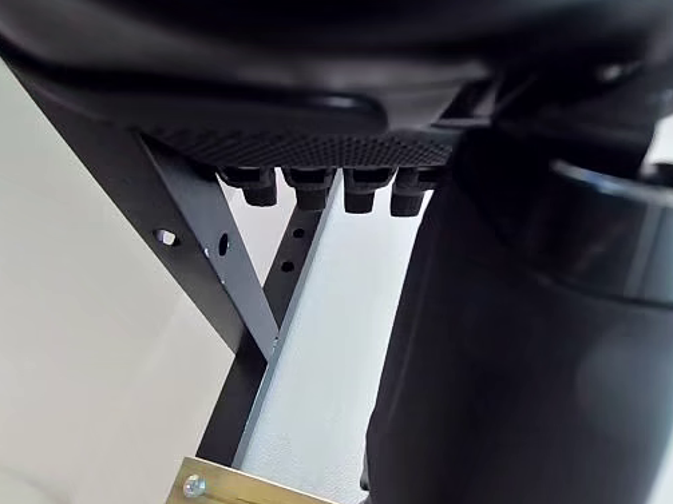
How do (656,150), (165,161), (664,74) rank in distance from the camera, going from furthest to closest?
(656,150) > (165,161) > (664,74)

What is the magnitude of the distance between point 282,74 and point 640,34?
0.135 ft

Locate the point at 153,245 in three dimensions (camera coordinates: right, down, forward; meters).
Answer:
(-0.045, -0.002, 0.098)

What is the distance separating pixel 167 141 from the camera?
71 mm

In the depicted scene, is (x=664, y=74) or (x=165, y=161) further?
(x=165, y=161)

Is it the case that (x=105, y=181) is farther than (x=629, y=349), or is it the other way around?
(x=105, y=181)

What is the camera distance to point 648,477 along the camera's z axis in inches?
2.22

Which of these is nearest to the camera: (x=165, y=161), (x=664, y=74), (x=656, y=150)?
(x=664, y=74)

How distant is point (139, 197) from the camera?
82 millimetres

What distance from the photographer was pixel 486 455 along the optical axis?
0.06 metres

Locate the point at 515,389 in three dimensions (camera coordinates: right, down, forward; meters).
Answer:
(0.023, 0.018, 0.052)

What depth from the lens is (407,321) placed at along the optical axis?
67 mm

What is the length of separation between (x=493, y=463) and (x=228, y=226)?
8.4cm

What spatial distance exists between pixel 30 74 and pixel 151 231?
0.04 meters

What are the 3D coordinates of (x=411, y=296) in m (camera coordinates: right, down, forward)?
(0.012, 0.007, 0.066)

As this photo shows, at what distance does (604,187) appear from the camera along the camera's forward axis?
1.76 inches

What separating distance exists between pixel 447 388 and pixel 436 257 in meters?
0.02

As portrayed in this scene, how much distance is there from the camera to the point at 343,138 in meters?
0.06

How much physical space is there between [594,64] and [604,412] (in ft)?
0.14

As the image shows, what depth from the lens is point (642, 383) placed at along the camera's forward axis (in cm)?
4.9

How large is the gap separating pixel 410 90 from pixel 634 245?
3.3cm

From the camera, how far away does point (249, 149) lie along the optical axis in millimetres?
70

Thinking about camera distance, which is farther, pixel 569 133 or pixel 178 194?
pixel 178 194
